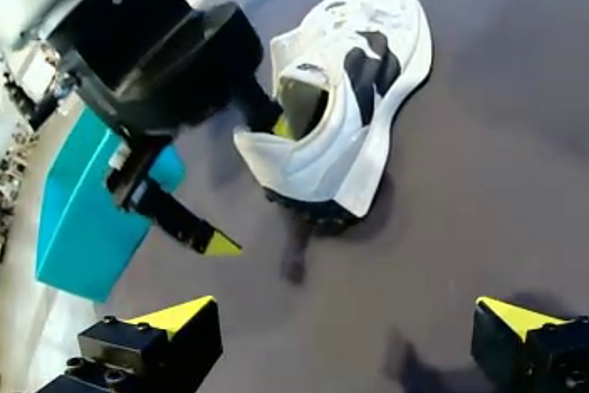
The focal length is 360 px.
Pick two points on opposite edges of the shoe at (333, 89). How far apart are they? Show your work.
Actual size ≈ 12.2 cm
Edges: (272, 63), (394, 116)
Size in the image = sqrt((394 - 272)^2 + (116 - 63)^2) = 133 px
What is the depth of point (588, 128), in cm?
23.9
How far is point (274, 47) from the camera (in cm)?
30.5
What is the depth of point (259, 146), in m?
0.25
